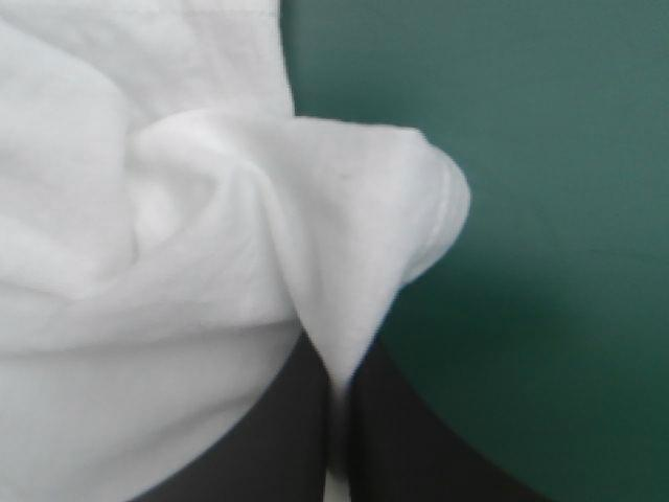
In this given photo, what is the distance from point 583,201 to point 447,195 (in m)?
0.03

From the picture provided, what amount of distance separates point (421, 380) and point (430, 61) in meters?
0.08

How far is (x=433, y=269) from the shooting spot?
0.407 ft

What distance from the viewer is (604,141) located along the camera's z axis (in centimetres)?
11.5

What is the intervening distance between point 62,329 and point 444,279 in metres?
0.09

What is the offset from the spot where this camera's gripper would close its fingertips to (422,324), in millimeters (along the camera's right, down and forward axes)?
(21, -8, 5)

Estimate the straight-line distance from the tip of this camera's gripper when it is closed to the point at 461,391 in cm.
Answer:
3.3

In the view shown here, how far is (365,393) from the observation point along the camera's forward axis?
8.8 cm

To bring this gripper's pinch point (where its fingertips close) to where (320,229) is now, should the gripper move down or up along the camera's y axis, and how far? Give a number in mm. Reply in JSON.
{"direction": "up", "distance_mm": 32}

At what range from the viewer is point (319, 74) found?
115 mm

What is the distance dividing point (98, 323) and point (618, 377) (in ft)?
0.41

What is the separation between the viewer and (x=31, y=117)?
116 mm

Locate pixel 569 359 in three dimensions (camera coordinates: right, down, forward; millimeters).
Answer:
(57, 32, 126)

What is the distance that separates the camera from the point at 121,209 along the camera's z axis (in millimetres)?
122

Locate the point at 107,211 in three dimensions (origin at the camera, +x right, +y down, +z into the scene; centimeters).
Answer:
(-5.3, -0.3, 12.1)

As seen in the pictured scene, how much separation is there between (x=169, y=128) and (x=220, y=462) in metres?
0.08

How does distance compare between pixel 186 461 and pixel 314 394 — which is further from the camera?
pixel 186 461

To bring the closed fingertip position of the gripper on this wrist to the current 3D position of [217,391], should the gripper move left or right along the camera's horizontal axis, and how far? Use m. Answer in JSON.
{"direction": "left", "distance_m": 0.030}

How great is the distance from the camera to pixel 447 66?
114 millimetres

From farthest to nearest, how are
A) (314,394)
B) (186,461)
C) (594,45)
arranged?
1. (186,461)
2. (594,45)
3. (314,394)

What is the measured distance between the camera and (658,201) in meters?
0.12

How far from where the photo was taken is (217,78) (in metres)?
0.12

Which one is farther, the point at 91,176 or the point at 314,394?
the point at 91,176

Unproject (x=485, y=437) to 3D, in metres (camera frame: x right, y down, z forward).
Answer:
(0.039, 0.054, 0.132)

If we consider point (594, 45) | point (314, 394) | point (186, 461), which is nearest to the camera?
point (314, 394)

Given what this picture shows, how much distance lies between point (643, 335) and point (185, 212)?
0.368ft

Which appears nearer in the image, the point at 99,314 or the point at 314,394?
the point at 314,394
